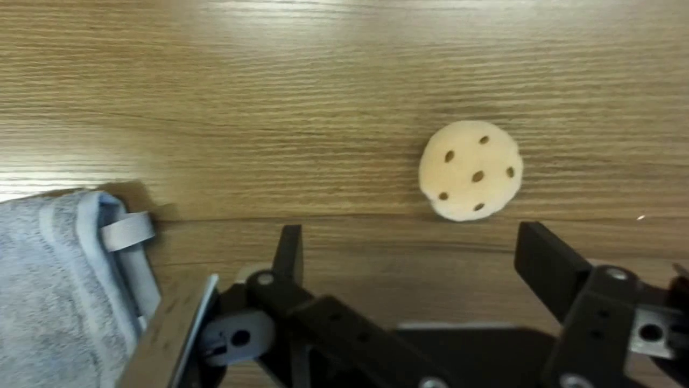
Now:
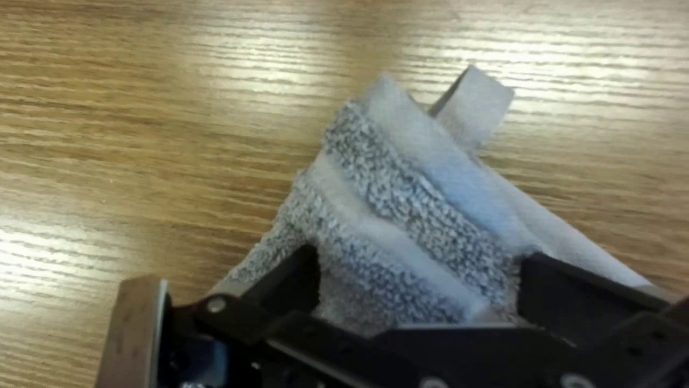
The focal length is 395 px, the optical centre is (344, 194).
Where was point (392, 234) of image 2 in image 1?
out of view
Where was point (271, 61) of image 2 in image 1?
out of view
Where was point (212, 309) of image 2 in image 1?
on the gripper
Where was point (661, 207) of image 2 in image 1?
out of view
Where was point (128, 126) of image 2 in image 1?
out of view
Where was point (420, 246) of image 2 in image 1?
out of view
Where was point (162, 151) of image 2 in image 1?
out of view
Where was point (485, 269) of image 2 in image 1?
moved
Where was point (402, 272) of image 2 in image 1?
out of view
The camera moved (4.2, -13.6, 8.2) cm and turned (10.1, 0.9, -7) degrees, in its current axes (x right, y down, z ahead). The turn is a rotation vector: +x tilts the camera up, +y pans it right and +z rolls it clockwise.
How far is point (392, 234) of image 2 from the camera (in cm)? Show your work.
Same point in image 1: out of view, so can't triangulate
Depth by eye ~ 13.3 cm
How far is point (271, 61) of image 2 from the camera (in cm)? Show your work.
Same point in image 1: out of view, so can't triangulate
Depth by eye ~ 15.2 cm
